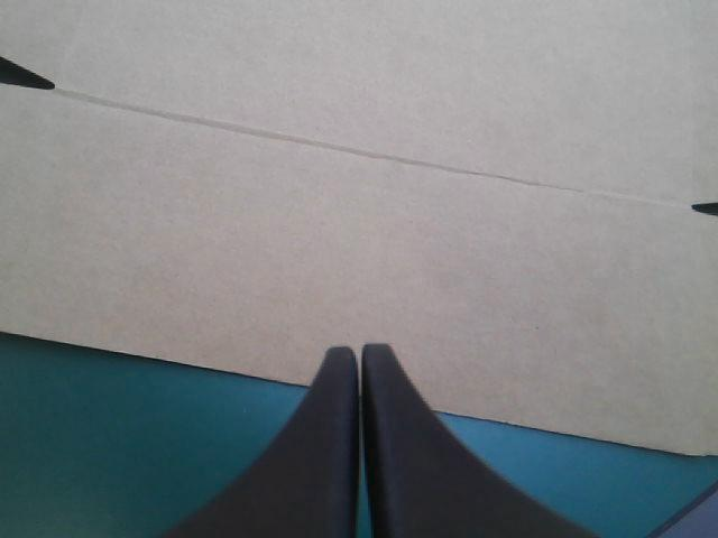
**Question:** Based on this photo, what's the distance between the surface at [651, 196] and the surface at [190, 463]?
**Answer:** 216 mm.

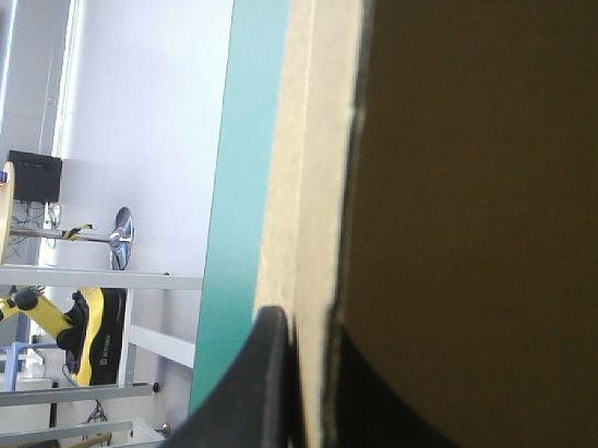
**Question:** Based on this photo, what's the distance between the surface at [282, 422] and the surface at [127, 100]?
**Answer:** 3680 mm.

